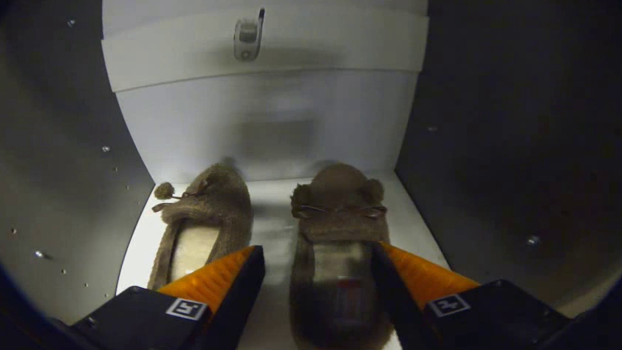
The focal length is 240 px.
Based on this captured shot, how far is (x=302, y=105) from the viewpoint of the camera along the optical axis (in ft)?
0.734

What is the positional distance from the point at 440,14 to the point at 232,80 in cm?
19.6

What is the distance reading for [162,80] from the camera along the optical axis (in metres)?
0.188

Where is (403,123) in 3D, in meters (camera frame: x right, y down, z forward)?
(0.103, -0.064, 0.249)

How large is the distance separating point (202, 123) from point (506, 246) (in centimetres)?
29.7

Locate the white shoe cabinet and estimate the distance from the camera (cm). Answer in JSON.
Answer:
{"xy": [269, 118], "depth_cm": 23.4}

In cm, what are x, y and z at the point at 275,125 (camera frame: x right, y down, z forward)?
(-3.6, -5.8, 24.1)

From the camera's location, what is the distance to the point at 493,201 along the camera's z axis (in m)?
0.130

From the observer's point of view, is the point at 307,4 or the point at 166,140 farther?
the point at 166,140

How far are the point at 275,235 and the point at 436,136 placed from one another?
0.184 m

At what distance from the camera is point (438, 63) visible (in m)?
0.162

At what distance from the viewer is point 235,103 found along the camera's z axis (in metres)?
0.217

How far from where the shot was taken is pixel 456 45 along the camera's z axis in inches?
5.13

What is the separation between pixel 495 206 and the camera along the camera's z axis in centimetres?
12.8

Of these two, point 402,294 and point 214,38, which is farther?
point 214,38

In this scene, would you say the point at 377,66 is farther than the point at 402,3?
Yes

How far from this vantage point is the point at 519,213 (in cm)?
10.4

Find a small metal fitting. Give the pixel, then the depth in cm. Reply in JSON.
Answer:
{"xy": [248, 37], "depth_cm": 16.5}

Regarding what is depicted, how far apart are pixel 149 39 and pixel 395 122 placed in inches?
10.78
